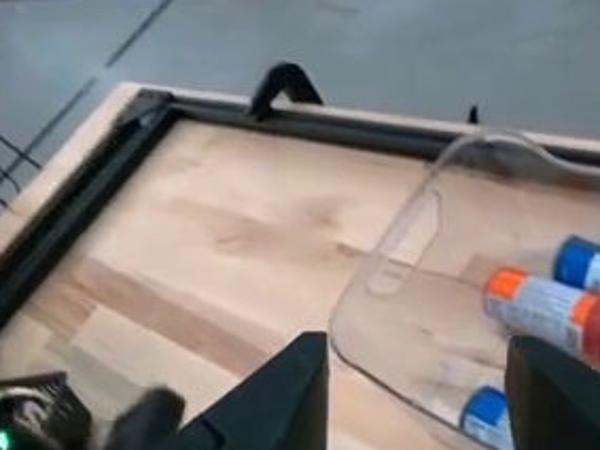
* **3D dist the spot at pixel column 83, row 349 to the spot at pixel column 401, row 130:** 0.346 meters
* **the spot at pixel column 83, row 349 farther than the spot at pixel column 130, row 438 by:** 0.316 meters
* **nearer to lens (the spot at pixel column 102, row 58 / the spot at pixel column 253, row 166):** The spot at pixel column 253, row 166
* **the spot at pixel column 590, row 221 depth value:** 0.462 meters
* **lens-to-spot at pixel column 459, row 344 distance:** 0.452 meters
